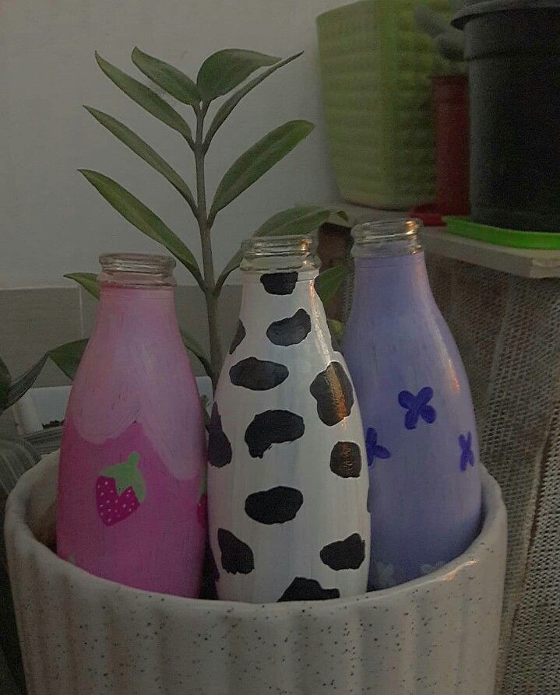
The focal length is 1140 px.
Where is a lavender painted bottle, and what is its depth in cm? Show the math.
Position in the image: (409, 409)
Edges: (387, 222), (427, 571)
Size in pixels = sqrt((427 - 387)^2 + (571 - 222)^2) = 351 px
Actual size ≈ 15.2 cm
Depth = focal length * actual size / size in pixels = 1140 * 15.2 / 351 = 49.4 cm
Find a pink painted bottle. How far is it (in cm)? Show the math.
Position in the image: (134, 440)
Edges: (134, 254), (139, 587)
Size in pixels = sqrt((139 - 134)^2 + (587 - 254)^2) = 333 px
Actual size ≈ 14.1 cm
Depth = focal length * actual size / size in pixels = 1140 * 14.1 / 333 = 48.3 cm
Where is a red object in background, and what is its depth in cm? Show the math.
Position in the image: (450, 149)
Edges: (442, 224), (455, 75)
Size in pixels = sqrt((455 - 442)^2 + (224 - 75)^2) = 150 px
Actual size ≈ 10.4 cm
Depth = focal length * actual size / size in pixels = 1140 * 10.4 / 150 = 79.0 cm
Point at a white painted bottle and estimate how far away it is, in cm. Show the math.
Position in the image: (286, 444)
Edges: (276, 239), (292, 597)
Size in pixels = sqrt((292 - 276)^2 + (597 - 239)^2) = 358 px
Actual size ≈ 14.7 cm
Depth = focal length * actual size / size in pixels = 1140 * 14.7 / 358 = 46.8 cm
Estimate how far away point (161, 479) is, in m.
0.475
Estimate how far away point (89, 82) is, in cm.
84.3
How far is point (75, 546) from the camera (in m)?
0.484
